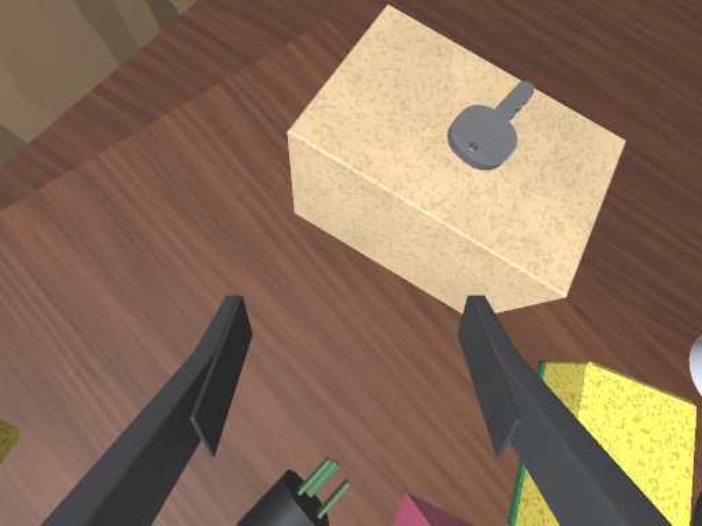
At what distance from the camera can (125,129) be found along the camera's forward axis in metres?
0.211

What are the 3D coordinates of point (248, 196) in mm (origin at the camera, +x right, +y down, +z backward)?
(-62, -41, -208)

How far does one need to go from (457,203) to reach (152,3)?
0.504m

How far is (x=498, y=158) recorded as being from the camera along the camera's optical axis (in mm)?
136

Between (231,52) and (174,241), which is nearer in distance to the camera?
(174,241)

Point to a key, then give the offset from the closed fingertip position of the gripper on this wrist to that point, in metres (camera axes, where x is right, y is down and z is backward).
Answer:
(488, 130), offset (0.055, -0.071, -0.031)

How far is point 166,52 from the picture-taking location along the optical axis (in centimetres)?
22.8

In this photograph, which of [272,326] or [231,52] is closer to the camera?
[272,326]

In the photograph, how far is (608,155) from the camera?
0.148m

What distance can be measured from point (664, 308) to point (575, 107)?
0.157 meters

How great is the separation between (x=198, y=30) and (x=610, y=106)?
0.311 metres

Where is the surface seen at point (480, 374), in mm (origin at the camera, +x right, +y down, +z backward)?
(35, 30, -92)

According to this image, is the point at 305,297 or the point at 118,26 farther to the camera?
the point at 118,26

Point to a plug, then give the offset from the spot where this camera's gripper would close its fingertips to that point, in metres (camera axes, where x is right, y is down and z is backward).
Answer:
(294, 503), offset (-0.025, 0.083, -0.033)

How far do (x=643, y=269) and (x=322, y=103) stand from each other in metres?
0.238

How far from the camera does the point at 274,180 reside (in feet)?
0.700

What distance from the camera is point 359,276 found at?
0.669 ft

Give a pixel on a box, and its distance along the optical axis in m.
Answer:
[428,195], 0.132 m

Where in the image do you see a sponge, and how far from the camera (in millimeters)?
[627, 432], 159 millimeters

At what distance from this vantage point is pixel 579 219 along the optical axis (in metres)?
0.138

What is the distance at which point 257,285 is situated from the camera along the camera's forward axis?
19.5cm
